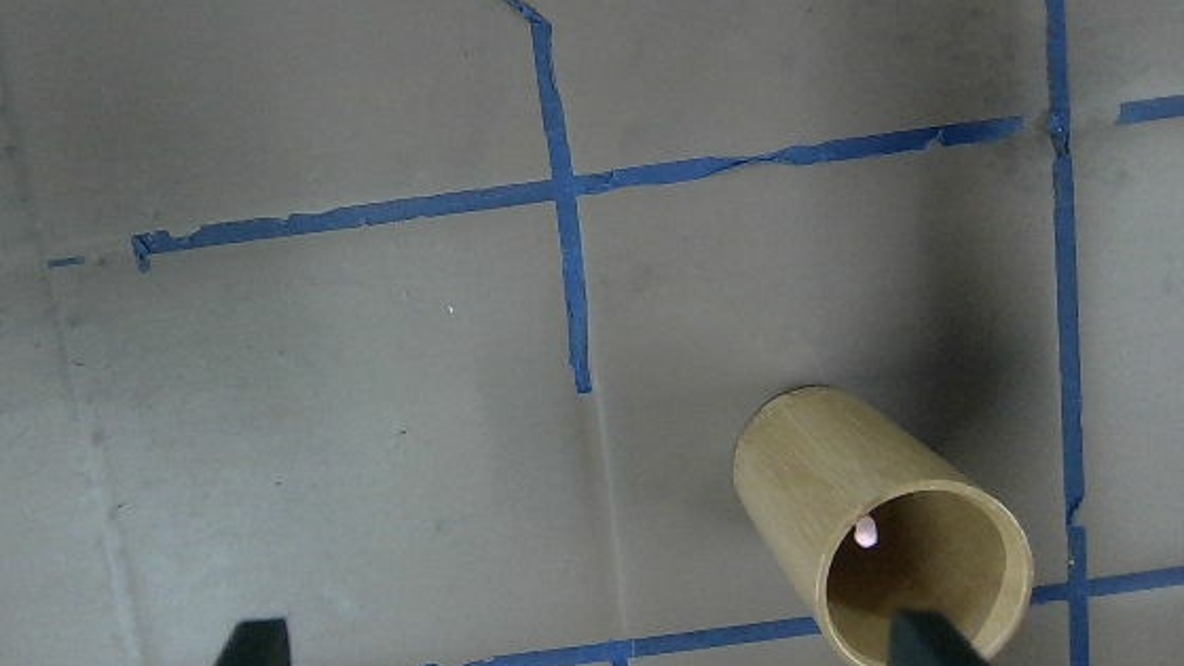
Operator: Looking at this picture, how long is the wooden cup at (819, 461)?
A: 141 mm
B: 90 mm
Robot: A
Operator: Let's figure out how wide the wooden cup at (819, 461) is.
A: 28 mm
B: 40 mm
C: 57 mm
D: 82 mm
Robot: D
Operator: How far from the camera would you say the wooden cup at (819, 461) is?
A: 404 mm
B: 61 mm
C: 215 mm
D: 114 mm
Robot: A
